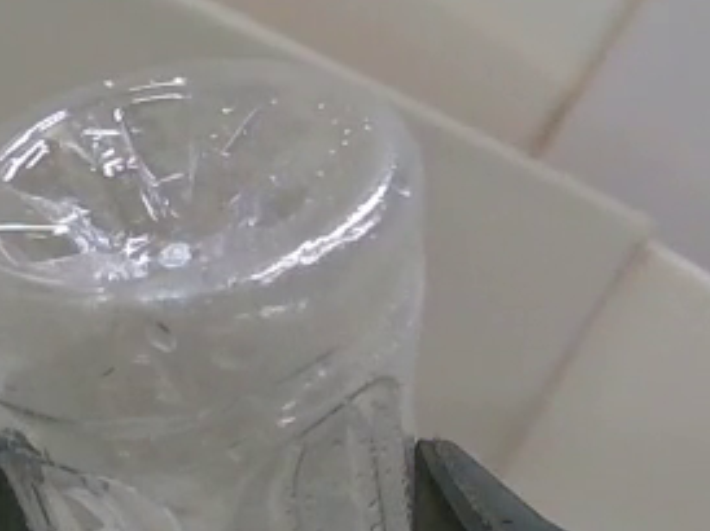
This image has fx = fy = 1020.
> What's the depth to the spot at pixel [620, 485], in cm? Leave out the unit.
67.1
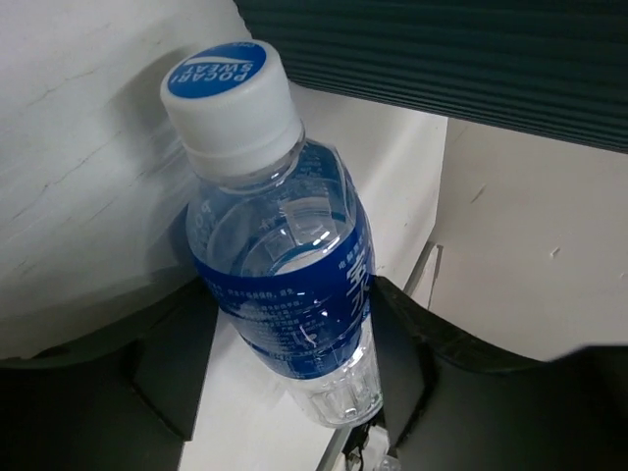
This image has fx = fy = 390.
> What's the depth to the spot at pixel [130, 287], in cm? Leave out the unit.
12.0
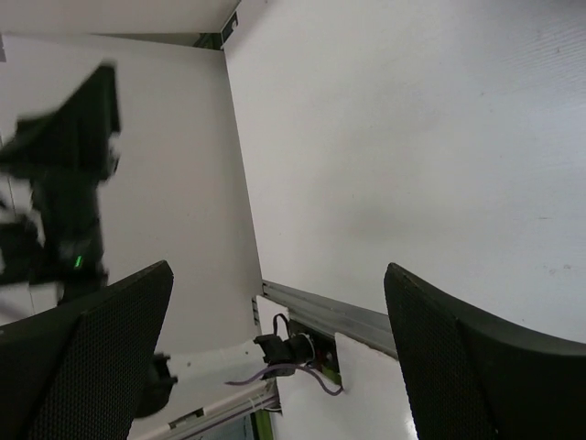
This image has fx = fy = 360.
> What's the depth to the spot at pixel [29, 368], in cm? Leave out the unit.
6.9
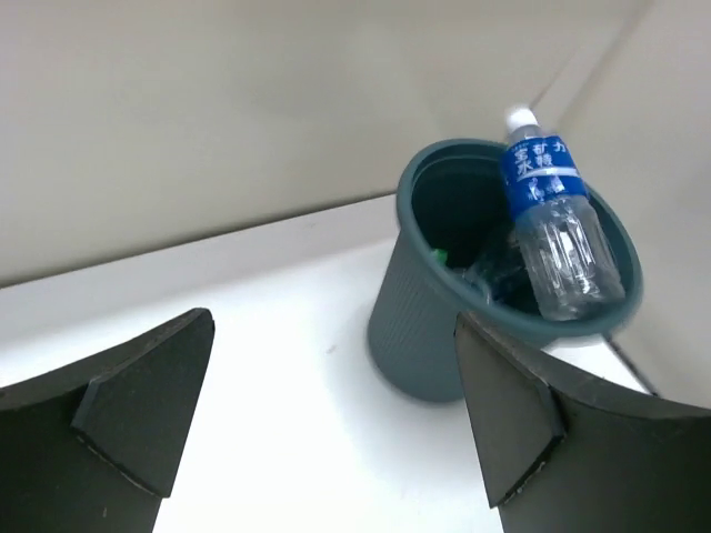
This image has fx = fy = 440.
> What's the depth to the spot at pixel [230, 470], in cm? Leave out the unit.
44.3
